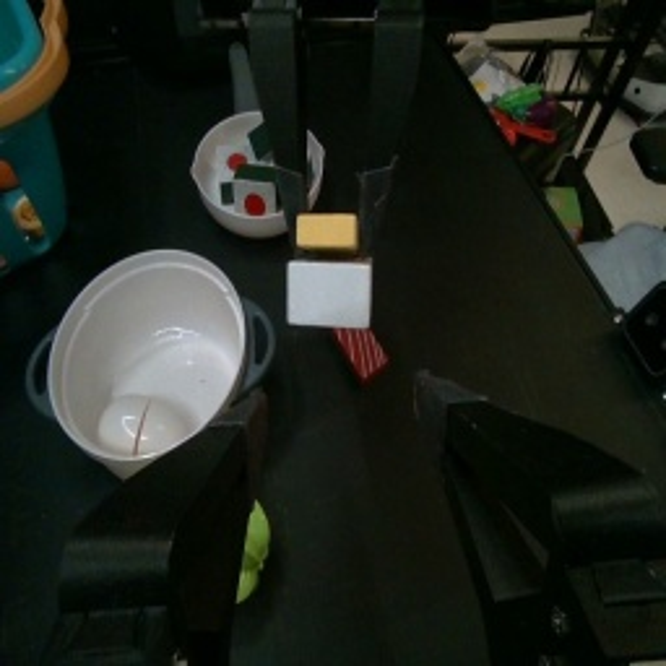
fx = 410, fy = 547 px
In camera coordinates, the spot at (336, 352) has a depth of 33.7 cm.
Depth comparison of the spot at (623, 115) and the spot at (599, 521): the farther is the spot at (623, 115).
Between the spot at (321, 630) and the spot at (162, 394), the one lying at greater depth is the spot at (162, 394).
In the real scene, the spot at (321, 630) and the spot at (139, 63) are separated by 52.3 cm, point to point.
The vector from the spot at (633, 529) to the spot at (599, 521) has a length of 0.6 cm.
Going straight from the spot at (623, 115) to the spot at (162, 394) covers 252.0 cm.
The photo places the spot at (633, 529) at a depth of 7.2 cm.
